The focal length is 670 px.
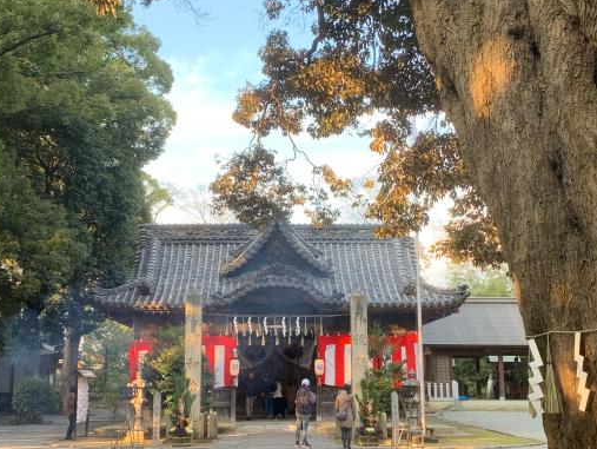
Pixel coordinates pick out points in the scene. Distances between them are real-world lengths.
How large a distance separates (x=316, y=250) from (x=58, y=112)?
415 inches

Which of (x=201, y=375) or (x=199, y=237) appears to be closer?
(x=201, y=375)

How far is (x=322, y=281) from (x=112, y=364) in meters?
18.5

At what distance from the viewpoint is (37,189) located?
83.8ft

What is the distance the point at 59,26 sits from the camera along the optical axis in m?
14.0

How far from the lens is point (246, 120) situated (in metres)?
12.0

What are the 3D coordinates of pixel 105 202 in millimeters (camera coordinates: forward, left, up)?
(26615, 7692, 888)

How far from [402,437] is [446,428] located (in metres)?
2.82

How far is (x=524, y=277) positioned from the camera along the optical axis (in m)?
4.44

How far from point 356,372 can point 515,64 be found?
12.7m

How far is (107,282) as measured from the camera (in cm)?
2716

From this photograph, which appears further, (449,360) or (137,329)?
(449,360)

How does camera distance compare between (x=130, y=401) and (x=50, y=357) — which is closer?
(x=130, y=401)

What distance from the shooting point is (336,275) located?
2331cm

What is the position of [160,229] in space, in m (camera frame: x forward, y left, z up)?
(25.95, 5.35, -0.19)

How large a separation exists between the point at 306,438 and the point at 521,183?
1194 centimetres

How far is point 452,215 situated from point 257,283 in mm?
7700

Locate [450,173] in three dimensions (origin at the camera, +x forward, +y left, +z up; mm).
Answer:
(12368, -2777, 923)

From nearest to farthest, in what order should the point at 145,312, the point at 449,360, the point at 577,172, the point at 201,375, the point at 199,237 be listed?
1. the point at 577,172
2. the point at 201,375
3. the point at 145,312
4. the point at 199,237
5. the point at 449,360

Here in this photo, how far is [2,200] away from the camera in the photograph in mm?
20067

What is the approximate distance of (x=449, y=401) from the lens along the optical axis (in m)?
29.9

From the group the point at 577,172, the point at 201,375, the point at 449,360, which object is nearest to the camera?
the point at 577,172

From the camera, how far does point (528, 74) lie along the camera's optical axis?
182 inches
